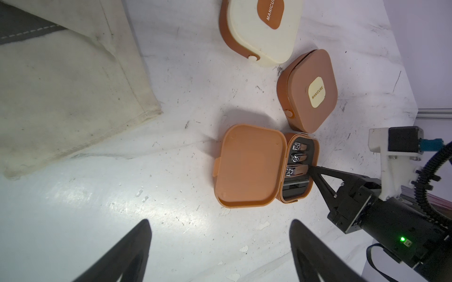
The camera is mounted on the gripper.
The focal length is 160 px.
Please estimate how far the closed cream case located at 259,31 lies ahead of the gripper tips along its pointing axis. Answer in meters.
=> 0.162 m along the approach axis.
Relative to the gripper, how far over to the left or right is the closed brown case located at 308,90? Answer in meters.
=> For the closed brown case located at 308,90: 0.134 m right.
Straight-line distance, gripper fingertips to the open brown case located at 249,166? Answer in meters.
=> approx 0.141 m
Tell me how to nudge the arm so it's aiming right at the closed cream case located at 259,31. Answer in meters.
=> Roughly 0.044 m right and 0.110 m up.
How far off is the cream cloth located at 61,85 from whoever took this picture? Answer in meters.
=> Close to 0.133 m.
What forward advance puts the fingertips level with the closed brown case located at 308,90? Answer in meters.
=> The closed brown case located at 308,90 is 0.191 m ahead.
